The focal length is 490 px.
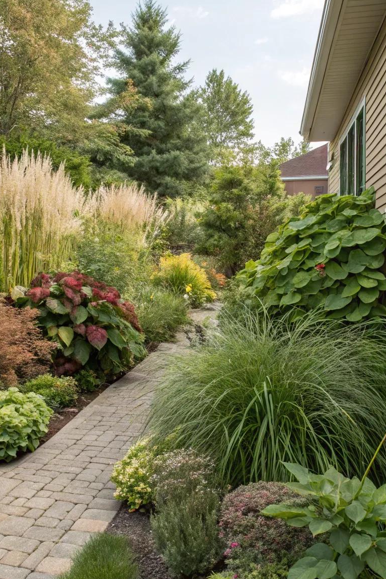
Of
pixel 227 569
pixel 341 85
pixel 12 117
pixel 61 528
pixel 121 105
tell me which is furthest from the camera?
pixel 121 105

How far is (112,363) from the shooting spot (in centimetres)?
515

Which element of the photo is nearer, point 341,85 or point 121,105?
point 341,85

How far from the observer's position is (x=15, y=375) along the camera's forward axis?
14.0ft

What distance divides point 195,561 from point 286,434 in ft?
2.29

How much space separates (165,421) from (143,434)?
0.47m

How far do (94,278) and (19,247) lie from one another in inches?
40.9

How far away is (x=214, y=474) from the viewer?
244 cm

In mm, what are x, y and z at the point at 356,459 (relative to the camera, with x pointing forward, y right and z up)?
(2539, 842, -872)

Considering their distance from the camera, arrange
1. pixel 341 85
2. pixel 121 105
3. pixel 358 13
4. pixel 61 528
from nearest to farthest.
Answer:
pixel 61 528, pixel 358 13, pixel 341 85, pixel 121 105

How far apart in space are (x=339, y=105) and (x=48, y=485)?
613 cm

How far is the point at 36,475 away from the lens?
3.25 m

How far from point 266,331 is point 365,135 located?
9.82 feet

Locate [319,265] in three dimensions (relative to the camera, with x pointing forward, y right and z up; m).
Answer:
(4.06, 1.05, 0.20)

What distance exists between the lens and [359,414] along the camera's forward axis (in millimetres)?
2650

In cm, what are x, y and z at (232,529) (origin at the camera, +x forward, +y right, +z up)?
(193, 16, -93)

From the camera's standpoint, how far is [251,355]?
2.84 meters

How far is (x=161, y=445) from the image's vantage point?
2.90 metres

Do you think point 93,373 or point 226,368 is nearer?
point 226,368

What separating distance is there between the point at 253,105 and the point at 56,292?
33208 mm

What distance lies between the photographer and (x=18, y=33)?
13.1 m

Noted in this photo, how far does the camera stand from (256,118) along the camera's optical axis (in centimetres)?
3547

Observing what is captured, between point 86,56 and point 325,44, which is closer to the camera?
point 325,44
